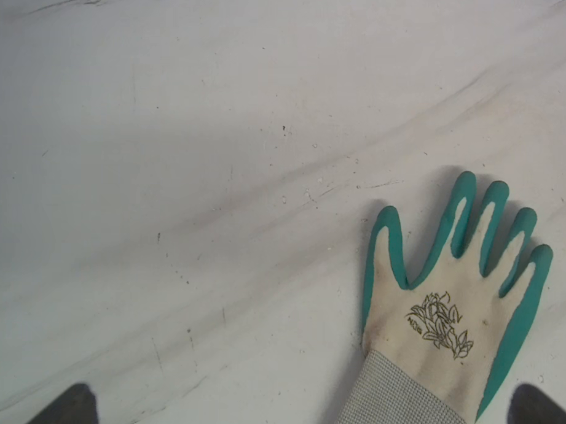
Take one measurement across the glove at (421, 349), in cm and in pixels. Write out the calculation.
Physical span ≈ 9.8 cm
Opposite edges: (363, 332), (506, 375)
Apparent span = √((506 - 363)² + (375 - 332)²) = 149 px
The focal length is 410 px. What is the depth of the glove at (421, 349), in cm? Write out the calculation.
Distance from the camera = focal length · physical span / apparent span = 410 · 9.8 / 149 = 27.0 cm
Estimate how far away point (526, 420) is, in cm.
9.1
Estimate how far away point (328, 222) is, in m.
0.320
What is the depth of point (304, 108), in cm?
36.2
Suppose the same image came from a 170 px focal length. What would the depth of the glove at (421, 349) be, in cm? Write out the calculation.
Distance from the camera = focal length · physical span / apparent span = 170 · 9.8 / 149 = 11.2 cm
